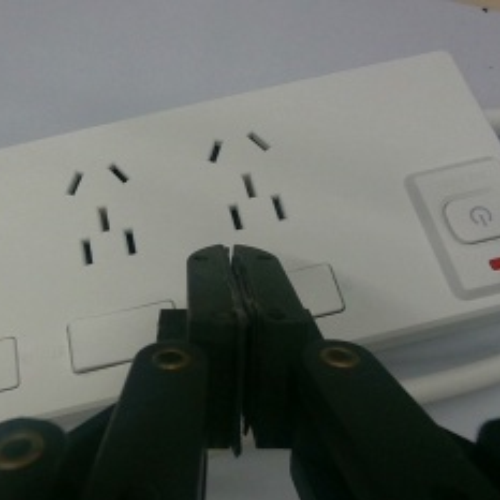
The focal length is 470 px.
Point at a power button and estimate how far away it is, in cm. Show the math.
Pixel: (481, 219)
Endpoints: (474, 193), (485, 239)
Apparent size = sqrt((485 - 474)^2 + (239 - 193)^2) = 47 px
Actual size: about 1.3 cm
Distance = focal length * actual size / apparent size = 470 * 1.3 / 47 = 13.0 cm
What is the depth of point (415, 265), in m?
0.126
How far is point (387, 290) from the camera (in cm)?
12.4
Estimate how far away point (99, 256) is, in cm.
13.3
